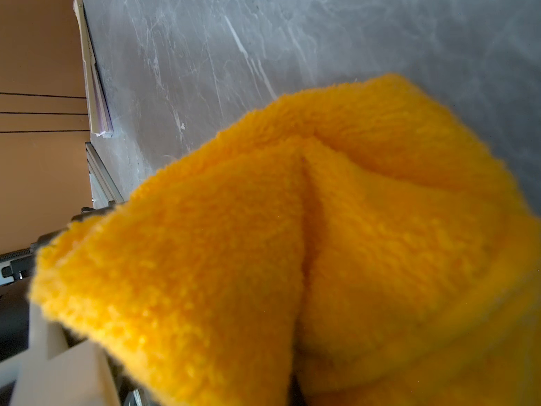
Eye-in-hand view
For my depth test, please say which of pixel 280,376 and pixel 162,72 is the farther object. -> pixel 162,72
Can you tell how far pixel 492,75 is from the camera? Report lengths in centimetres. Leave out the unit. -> 7.3
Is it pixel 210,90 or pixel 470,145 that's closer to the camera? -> pixel 470,145
